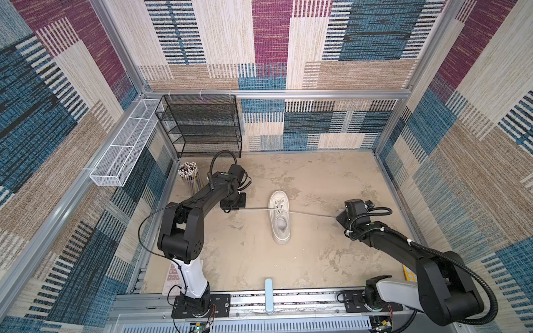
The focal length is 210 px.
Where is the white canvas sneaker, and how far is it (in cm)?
(279, 211), 91.0 cm
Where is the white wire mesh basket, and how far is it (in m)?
(118, 159), 0.741 m
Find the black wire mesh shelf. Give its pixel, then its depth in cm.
(201, 124), 111.4 cm
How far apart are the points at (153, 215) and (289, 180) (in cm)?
70.0
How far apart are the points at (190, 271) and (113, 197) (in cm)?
45.4
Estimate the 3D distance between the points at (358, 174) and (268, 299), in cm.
75.5
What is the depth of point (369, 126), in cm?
114.5
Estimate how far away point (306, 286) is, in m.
0.792
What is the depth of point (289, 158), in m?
1.209
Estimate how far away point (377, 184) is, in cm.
108.9
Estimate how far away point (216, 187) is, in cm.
62.7
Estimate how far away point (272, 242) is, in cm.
89.7
